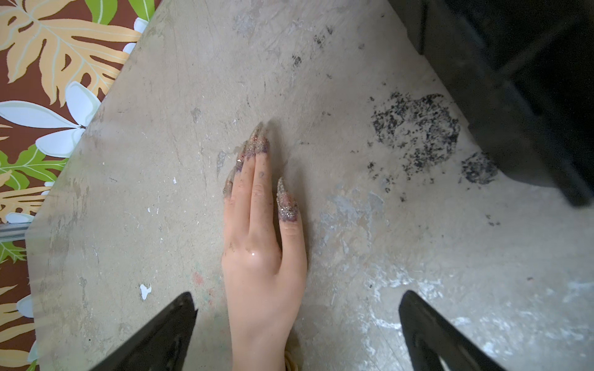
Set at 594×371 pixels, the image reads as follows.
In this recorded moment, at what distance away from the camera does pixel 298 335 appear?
0.614 feet

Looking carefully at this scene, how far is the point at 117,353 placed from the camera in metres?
0.063

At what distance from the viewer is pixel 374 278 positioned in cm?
15.8

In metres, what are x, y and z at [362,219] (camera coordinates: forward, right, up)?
(0.163, 0.053, -0.025)

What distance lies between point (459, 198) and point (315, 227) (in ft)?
0.340

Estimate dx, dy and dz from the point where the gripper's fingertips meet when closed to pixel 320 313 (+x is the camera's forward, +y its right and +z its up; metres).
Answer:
(0.083, 0.020, -0.052)

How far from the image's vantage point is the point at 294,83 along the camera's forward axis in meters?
0.192

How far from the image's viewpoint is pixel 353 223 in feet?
0.544

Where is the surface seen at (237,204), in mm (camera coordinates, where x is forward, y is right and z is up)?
(183, -51, -16)

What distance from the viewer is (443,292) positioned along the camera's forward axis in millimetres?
138

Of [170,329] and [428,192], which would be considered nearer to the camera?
[170,329]

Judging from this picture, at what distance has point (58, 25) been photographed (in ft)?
1.003

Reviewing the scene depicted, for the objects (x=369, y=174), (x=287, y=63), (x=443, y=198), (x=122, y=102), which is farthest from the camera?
(x=122, y=102)

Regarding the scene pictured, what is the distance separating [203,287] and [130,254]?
16.9cm

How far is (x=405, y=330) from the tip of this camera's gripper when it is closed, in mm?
49

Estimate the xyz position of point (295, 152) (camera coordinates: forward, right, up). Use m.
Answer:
(0.191, 0.000, 0.028)

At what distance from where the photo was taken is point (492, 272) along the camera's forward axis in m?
0.127

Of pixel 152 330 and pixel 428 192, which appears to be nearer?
pixel 152 330

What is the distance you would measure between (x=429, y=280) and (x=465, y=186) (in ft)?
0.207

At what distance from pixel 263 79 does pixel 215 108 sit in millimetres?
70

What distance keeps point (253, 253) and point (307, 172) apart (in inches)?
3.04

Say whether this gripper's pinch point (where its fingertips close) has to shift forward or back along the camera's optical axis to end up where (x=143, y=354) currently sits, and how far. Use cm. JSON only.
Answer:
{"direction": "back", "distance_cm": 3.1}

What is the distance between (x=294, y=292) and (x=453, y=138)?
0.490 feet

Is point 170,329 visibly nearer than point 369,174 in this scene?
Yes

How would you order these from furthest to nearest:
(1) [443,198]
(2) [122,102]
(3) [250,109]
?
(2) [122,102] > (3) [250,109] > (1) [443,198]

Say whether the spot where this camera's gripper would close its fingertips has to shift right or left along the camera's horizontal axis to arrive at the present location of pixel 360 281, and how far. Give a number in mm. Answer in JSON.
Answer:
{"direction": "right", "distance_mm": 50}

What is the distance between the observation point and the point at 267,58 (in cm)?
20.7
